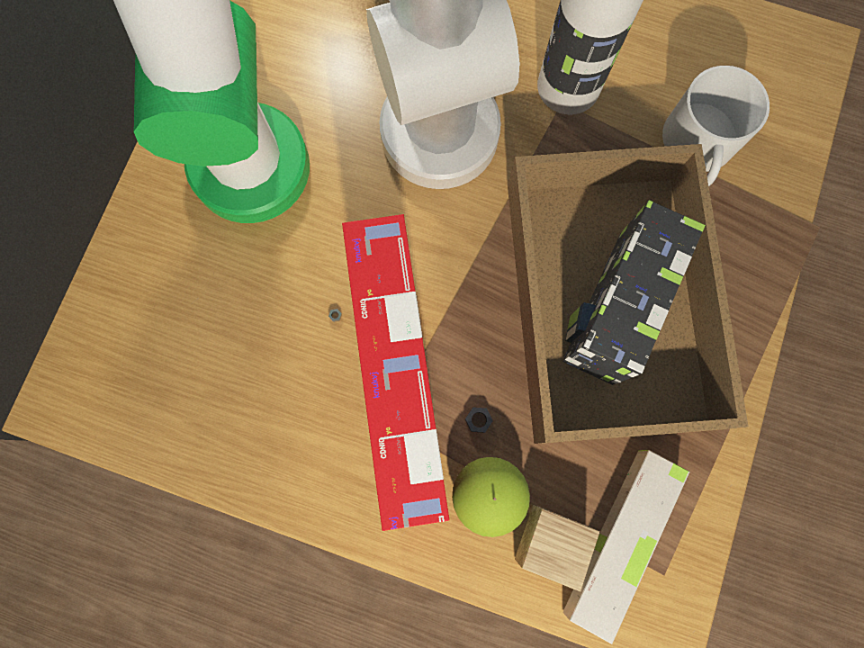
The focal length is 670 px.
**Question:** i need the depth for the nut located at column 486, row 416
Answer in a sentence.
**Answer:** I'd say 71.7 cm.

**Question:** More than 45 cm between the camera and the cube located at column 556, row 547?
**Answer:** yes

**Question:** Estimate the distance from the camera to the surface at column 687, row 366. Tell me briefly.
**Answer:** Approximately 73.9 cm.

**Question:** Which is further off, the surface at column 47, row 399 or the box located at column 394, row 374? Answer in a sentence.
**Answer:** The surface at column 47, row 399 is the more distant one.

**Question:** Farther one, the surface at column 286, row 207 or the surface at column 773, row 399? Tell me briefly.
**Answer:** Looks like the surface at column 773, row 399.

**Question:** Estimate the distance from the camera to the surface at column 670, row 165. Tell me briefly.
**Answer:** 73.9 cm or so.

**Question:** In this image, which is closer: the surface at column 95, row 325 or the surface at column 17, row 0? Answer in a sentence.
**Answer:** The surface at column 17, row 0 is closest.

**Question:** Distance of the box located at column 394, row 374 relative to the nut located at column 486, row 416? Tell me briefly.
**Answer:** Best guess: 19.8 cm.

